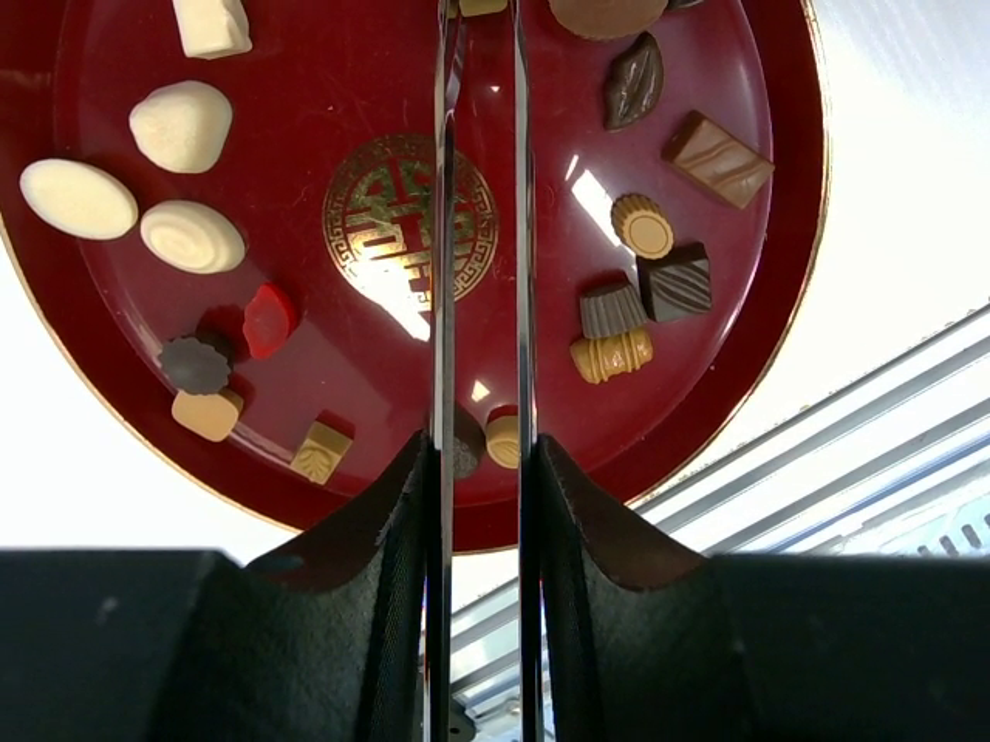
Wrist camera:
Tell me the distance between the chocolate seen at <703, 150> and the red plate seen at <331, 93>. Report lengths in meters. approx. 0.135 meters
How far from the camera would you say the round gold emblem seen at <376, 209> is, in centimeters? approx. 23.8 centimeters
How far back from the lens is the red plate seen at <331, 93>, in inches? approx. 8.7 inches
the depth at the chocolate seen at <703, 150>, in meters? approx. 0.210 meters
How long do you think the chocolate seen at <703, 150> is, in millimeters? approx. 35 millimeters
